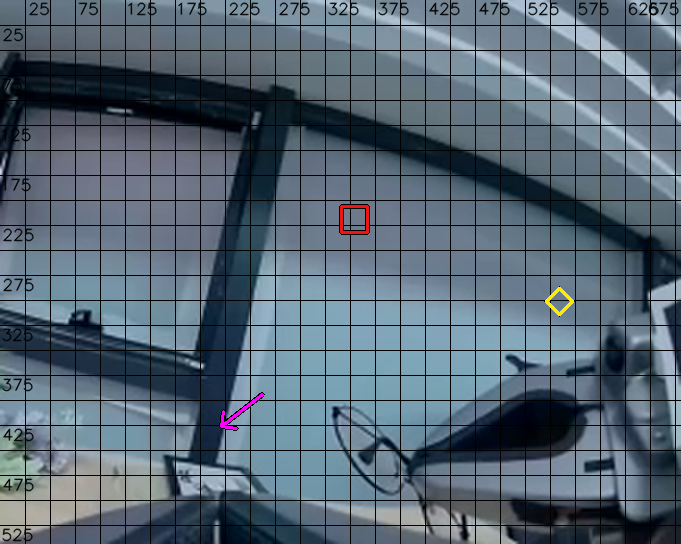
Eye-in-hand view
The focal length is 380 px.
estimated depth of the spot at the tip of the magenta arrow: 36in.
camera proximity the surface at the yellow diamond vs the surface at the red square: The surface at the red square.
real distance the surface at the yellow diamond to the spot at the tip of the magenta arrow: 52in.
